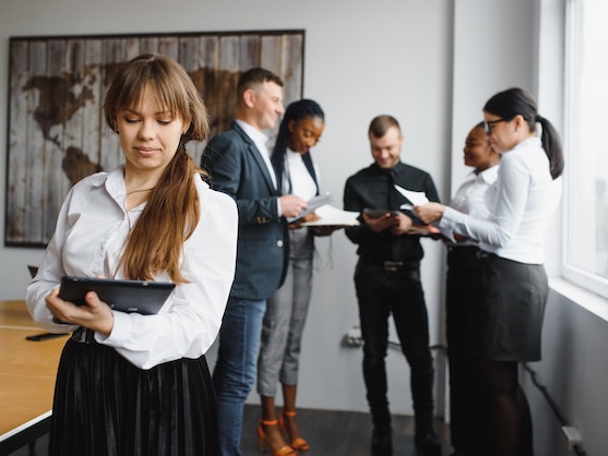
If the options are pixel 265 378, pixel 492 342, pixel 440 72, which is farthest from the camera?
pixel 440 72

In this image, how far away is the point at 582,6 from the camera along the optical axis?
3.00 meters

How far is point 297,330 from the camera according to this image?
3125mm

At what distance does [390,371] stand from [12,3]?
3328mm

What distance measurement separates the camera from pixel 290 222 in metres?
2.70

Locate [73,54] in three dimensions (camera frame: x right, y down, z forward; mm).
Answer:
(-1448, -1095, 3980)

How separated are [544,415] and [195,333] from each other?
2.15 metres

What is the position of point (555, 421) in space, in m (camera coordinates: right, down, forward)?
(1.06, 0.81, 2.66)

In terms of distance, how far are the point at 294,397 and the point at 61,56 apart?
8.45 feet

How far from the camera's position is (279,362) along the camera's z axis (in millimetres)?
2967

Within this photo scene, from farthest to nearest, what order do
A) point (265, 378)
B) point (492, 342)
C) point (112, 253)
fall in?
point (265, 378) > point (492, 342) > point (112, 253)

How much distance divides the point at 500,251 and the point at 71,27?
10.1ft

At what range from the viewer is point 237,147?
2.54m

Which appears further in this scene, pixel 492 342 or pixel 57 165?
pixel 57 165

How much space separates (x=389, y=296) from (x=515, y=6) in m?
1.78

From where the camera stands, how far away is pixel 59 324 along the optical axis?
4.23 feet

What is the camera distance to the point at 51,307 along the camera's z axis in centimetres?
113

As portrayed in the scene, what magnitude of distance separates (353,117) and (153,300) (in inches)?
107

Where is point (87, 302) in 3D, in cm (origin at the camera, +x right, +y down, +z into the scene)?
(-38, 13, 112)

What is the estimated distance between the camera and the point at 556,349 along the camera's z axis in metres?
2.66

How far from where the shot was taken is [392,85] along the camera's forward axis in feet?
12.0

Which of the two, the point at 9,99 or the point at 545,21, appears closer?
the point at 545,21

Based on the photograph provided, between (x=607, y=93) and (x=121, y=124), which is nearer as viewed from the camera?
(x=121, y=124)
